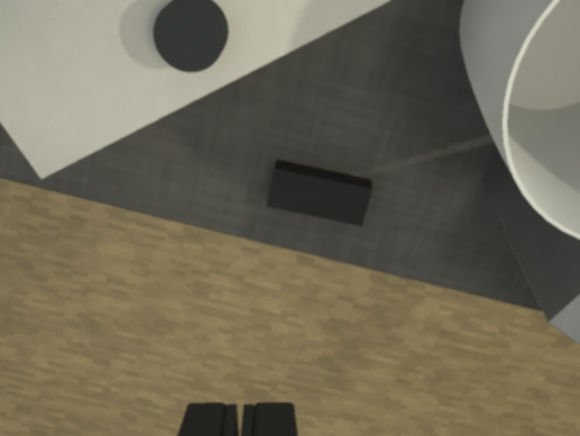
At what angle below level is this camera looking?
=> 64 degrees
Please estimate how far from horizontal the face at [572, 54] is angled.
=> 0 degrees
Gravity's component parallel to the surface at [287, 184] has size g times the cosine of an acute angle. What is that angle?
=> 90 degrees
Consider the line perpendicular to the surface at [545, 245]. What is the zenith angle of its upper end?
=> 90 degrees
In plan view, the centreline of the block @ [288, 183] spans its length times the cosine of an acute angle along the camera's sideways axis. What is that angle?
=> 12 degrees
